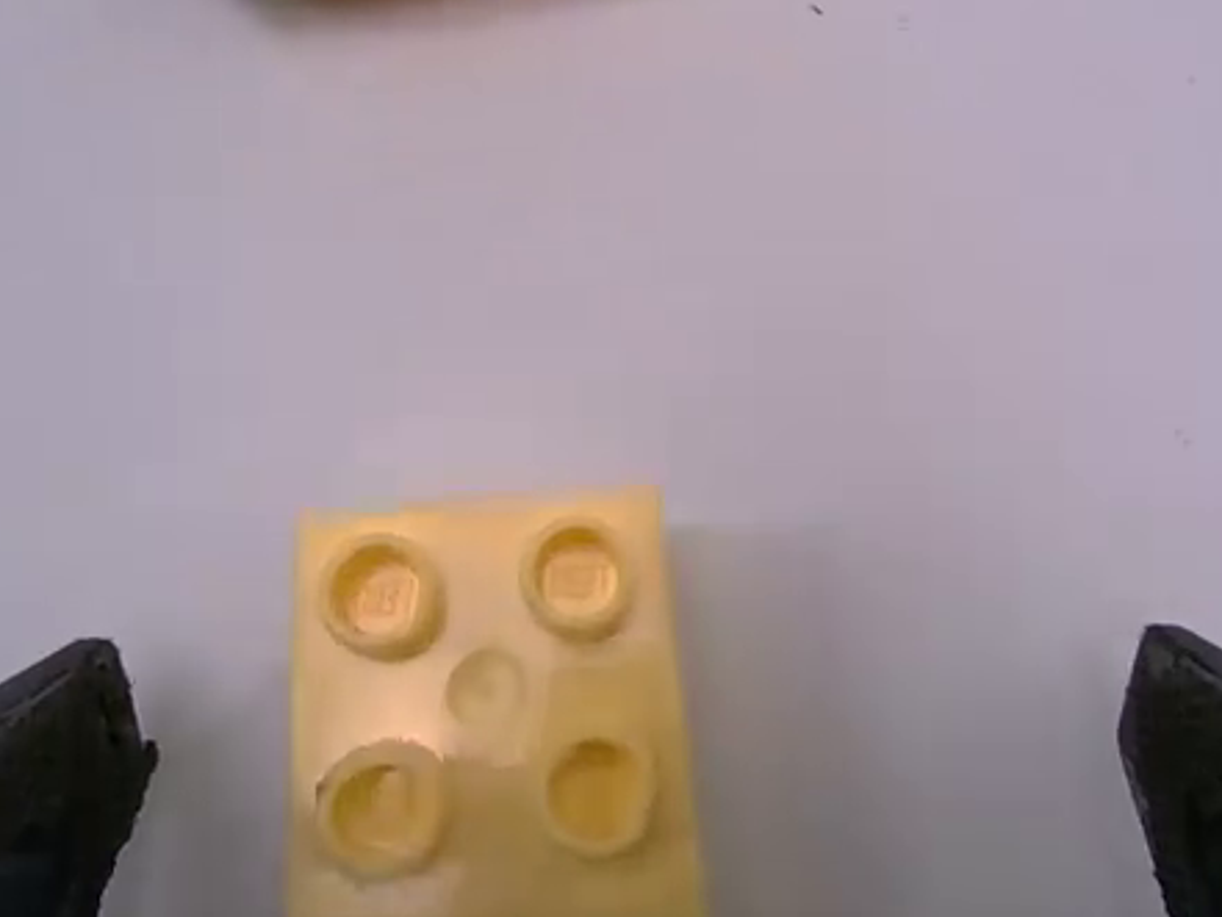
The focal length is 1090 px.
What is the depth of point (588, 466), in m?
0.114
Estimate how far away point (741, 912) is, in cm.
9.8
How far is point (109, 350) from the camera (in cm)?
11.9
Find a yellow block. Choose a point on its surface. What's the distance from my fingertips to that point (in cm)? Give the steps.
Where the fingertips would meet: pixel (632, 696), depth: about 9.5 cm
Yellow block: pixel (489, 782), depth: about 8.3 cm
Forward = object depth - fingertip depth = 8.3 - 9.5 = -1.2 cm
Right of the fingertips: about -1.1 cm
Down from the fingertips: about 0.2 cm
Straight-line distance = sqrt(forward^2 + right^2 + down^2) = sqrt((-1.2)^2 + (-1.1)^2 + 0.2^2) = 1.6 cm
